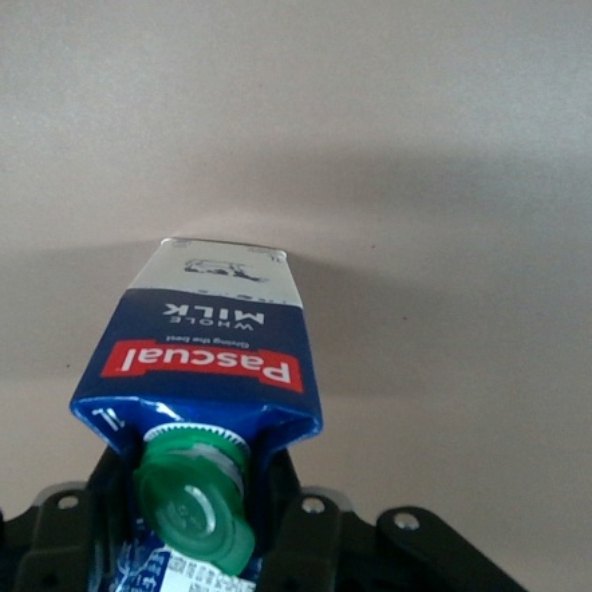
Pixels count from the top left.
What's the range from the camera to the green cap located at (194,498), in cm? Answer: Its depth is about 12.6 centimeters.
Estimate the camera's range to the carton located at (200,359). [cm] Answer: Approximately 15.1 centimeters.
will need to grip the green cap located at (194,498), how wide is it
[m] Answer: Around 0.027 meters, I'd say.
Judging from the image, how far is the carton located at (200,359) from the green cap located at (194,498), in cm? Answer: Somewhere around 3.9 centimeters.
